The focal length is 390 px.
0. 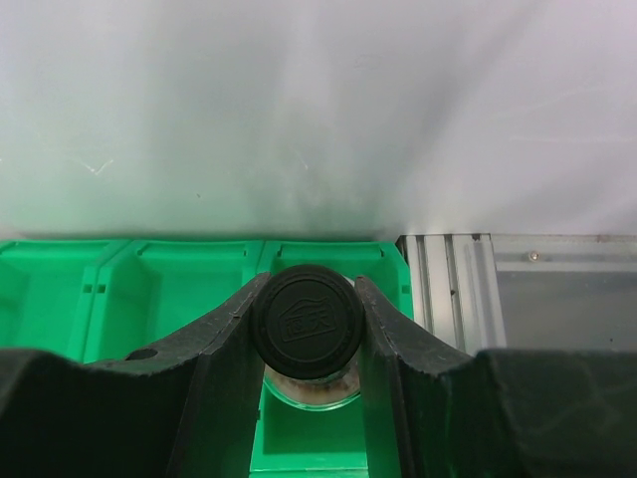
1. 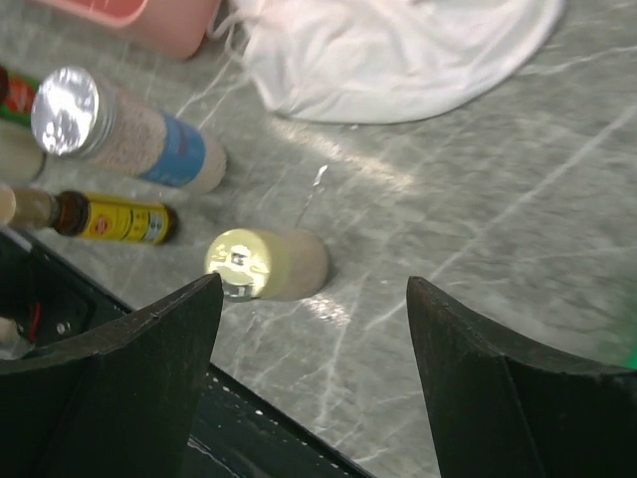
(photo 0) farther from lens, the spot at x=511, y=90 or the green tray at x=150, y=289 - The green tray at x=150, y=289
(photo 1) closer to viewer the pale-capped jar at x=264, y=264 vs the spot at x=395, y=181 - The pale-capped jar at x=264, y=264
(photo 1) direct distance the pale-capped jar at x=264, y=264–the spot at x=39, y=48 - 17.7 inches
